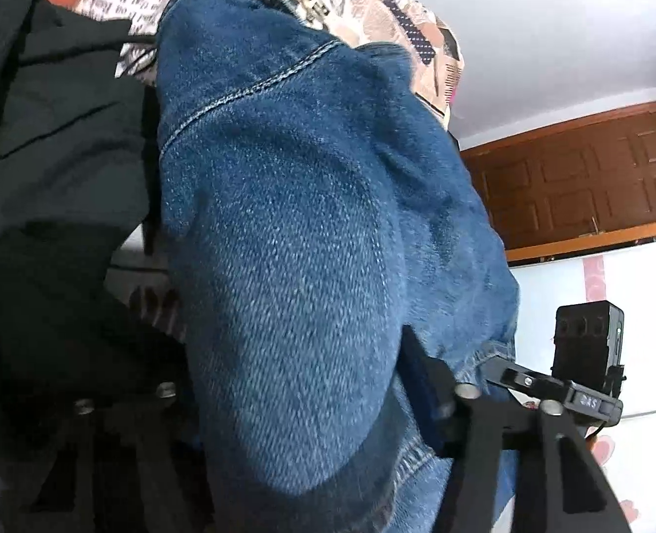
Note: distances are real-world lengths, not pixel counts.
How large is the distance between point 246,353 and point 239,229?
30mm

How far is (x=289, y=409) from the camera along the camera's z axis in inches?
2.63

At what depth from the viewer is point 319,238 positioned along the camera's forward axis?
0.07 meters

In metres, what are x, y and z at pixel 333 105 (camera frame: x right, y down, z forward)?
(0.002, -0.053, 0.090)

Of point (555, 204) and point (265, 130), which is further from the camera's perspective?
point (555, 204)

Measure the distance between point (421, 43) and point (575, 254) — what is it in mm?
1018

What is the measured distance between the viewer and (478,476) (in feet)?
0.16

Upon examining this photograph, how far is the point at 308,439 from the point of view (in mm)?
66

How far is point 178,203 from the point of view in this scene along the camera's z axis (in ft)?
0.26

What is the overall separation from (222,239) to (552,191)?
1.97 m

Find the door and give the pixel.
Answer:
(604, 184)

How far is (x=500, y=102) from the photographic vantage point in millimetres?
1412

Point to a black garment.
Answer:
(22, 145)

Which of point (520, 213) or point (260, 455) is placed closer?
point (260, 455)

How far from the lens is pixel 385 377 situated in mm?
82

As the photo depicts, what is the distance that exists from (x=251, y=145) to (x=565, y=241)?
1.25 metres

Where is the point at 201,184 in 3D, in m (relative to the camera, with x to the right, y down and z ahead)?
(-0.035, -0.022, 0.076)

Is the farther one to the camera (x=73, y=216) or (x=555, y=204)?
(x=555, y=204)

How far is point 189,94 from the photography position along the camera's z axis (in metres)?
0.08
